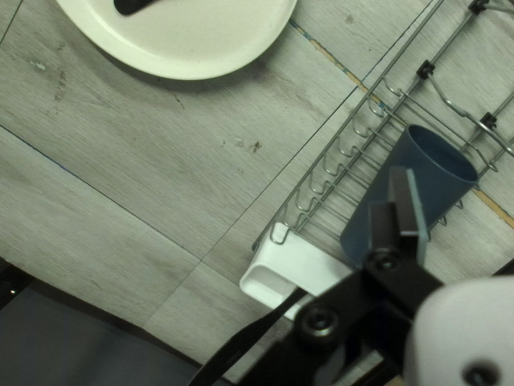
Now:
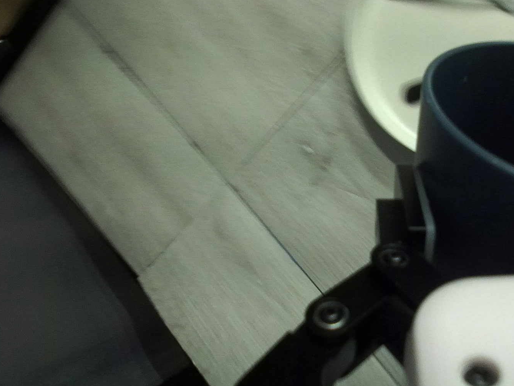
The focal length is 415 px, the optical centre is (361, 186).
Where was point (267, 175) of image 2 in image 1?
[6, 93]
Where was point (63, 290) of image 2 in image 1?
out of view
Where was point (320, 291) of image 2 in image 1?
[99, 190]
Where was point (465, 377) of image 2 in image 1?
on the gripper
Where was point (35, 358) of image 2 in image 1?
out of view
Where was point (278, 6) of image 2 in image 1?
out of view
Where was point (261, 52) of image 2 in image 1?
out of view
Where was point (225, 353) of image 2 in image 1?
[31, 251]
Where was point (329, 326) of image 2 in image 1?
on the gripper
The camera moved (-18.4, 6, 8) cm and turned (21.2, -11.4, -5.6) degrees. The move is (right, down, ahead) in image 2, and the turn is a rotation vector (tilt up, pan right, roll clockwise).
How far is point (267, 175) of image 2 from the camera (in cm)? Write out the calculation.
Same point in image 1: (6, 93)
Lens distortion: small
Corrected for the turn = (6, 93) rotated by (-21.2, 11.4, 5.6) degrees = (138, 225)
Shift in x = 138 - 267 = -129 px
Pixels from centre = 138 - 361 = -223 px
Depth = (focal length × move right - pixels from centre × move ahead) / shift = (415 × (-18.4) - (-223) × 8) / (-129) = (-7636 - (-1784)) / (-129) = -5852 / (-129) = 45.4 cm
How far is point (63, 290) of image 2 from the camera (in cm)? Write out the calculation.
Same point in image 1: out of view, so can't triangulate
Depth by eye ≈ 49.4 cm
